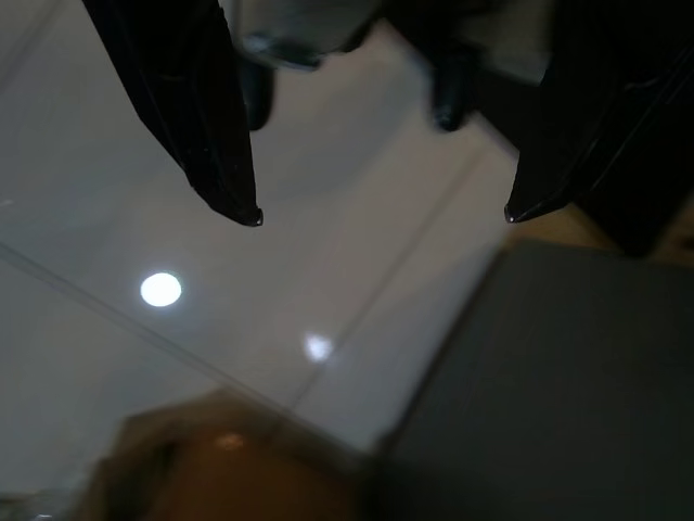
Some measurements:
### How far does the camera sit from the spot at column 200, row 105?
2.8 inches.

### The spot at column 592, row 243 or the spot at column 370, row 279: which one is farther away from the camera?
The spot at column 592, row 243.

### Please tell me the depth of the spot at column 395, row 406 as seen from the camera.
31.7 inches.

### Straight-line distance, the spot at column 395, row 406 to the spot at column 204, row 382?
13.7 inches.

